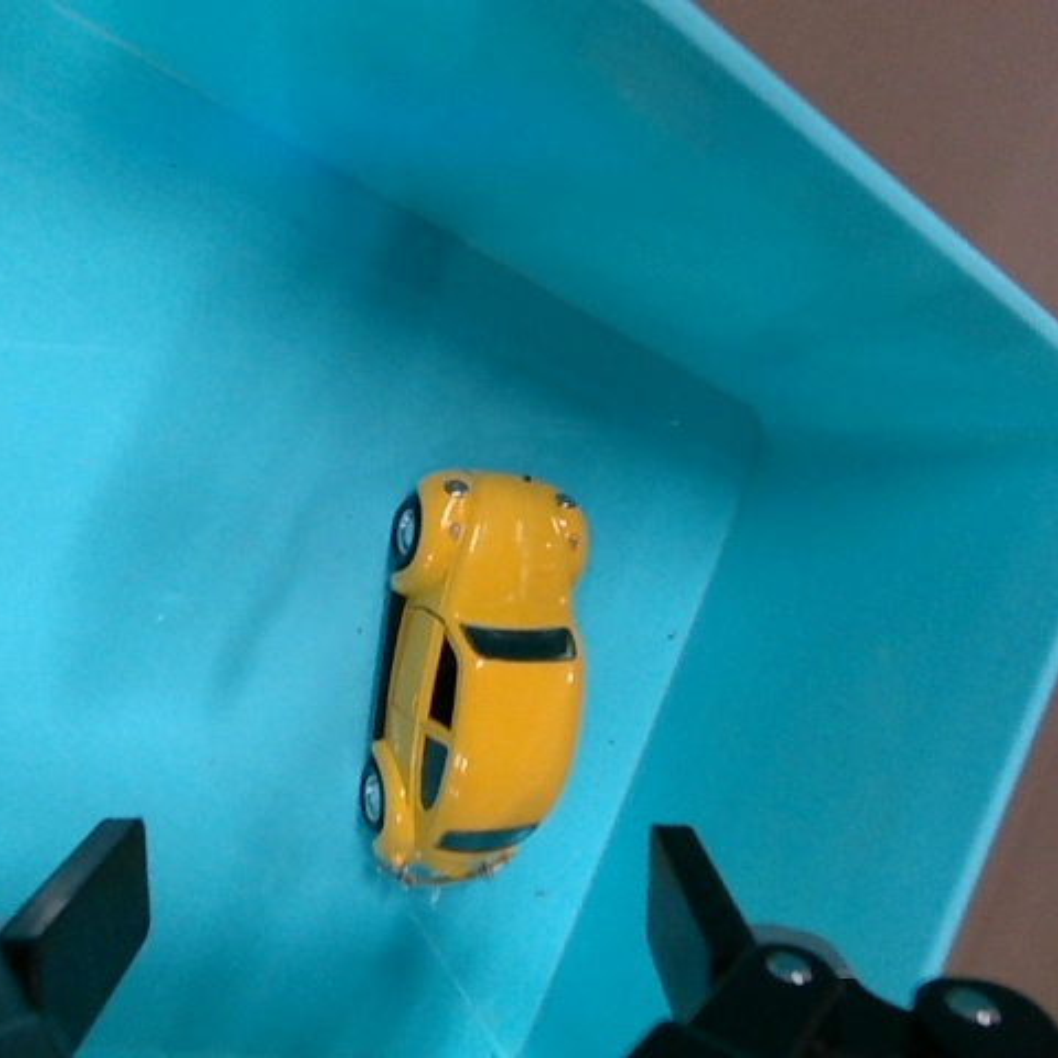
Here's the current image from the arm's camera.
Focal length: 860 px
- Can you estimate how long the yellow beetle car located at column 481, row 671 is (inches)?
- Around 4.1 in long.
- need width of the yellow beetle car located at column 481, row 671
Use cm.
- Probably around 5.2 cm.
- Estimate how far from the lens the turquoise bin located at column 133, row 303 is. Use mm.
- 186 mm.
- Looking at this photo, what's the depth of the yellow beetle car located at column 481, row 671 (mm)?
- Somewhere near 196 mm.
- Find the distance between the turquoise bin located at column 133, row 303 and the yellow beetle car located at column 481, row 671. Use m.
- Estimated: 0.113 m.
